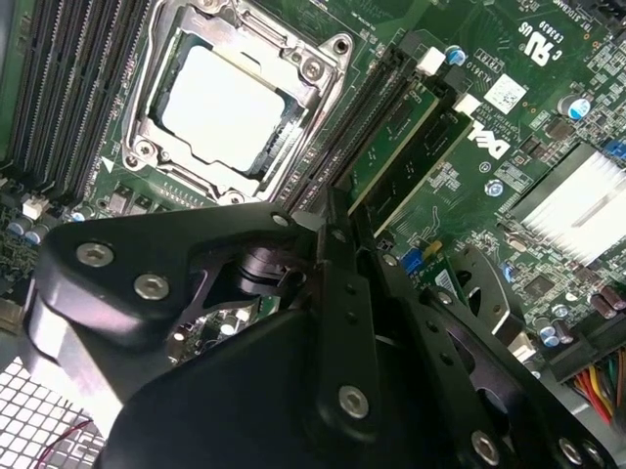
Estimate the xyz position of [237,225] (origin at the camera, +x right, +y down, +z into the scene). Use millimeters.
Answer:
(-20, -2, 102)

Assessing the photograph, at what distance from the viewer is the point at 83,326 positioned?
0.222 feet

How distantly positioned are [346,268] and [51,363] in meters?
0.071

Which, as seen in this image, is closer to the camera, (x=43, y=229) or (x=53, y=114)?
(x=53, y=114)

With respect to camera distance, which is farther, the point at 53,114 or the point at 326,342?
the point at 53,114

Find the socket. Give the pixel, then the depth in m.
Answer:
[226,108], 0.161 m

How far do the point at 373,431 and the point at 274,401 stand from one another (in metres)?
0.017

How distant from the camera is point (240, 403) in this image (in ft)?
0.203

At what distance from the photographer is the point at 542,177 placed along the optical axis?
17.5 cm

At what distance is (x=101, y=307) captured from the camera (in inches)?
2.58

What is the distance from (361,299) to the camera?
9.1cm

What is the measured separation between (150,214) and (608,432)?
238 mm

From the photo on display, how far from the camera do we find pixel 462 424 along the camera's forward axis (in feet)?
0.223

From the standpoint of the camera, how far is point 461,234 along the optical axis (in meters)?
0.192

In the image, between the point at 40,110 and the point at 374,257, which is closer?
the point at 374,257

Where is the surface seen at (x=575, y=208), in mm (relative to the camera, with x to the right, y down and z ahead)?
(114, -10, 165)

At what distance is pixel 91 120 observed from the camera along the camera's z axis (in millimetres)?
172

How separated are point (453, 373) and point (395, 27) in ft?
0.419
